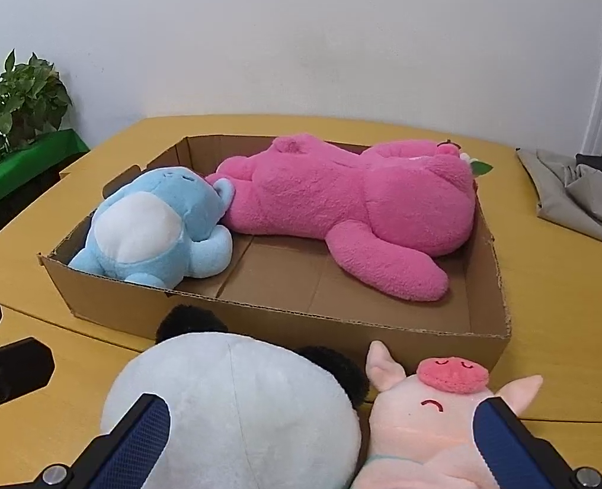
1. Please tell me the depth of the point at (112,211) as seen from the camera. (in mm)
around 350mm
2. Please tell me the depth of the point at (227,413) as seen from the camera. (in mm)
around 154mm
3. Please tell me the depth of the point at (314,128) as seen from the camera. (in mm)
around 873mm
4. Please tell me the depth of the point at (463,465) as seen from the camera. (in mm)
around 145mm
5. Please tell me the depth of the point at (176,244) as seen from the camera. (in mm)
around 358mm
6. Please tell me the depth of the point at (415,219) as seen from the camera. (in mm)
around 375mm
